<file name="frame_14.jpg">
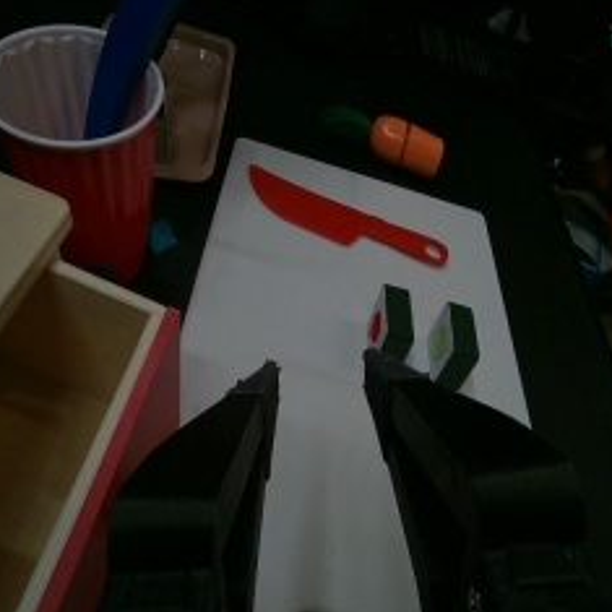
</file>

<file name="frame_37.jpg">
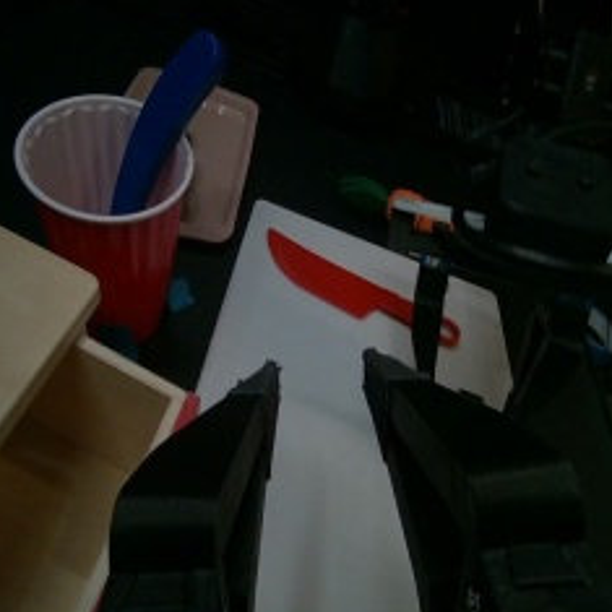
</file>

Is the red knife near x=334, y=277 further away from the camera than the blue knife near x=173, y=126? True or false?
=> true
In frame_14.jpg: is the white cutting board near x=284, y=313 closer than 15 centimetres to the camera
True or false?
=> false
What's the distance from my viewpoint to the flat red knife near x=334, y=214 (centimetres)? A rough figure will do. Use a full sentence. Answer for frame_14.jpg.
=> The flat red knife near x=334, y=214 is at a depth of 39 centimetres.
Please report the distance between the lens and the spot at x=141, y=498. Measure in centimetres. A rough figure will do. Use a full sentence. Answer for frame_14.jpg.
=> The distance from the camera to the spot at x=141, y=498 is 7 centimetres.
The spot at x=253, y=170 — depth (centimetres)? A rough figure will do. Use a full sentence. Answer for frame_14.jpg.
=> Relative to the camera, the spot at x=253, y=170 sits at a depth of 39 centimetres.
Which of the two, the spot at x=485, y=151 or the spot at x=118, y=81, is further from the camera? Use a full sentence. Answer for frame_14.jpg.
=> Of the pair the spot at x=485, y=151 and the spot at x=118, y=81, the one farther out is the spot at x=485, y=151.
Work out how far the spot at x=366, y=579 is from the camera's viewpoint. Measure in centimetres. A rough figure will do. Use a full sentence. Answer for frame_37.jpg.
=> The spot at x=366, y=579 appears at a camera distance of 26 centimetres.
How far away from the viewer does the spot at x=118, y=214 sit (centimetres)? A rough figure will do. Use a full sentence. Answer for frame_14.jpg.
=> The depth of the spot at x=118, y=214 is 25 centimetres.
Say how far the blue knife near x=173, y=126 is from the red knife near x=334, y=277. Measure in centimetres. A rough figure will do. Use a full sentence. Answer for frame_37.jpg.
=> distance from the blue knife near x=173, y=126 to the red knife near x=334, y=277 is roughly 19 centimetres
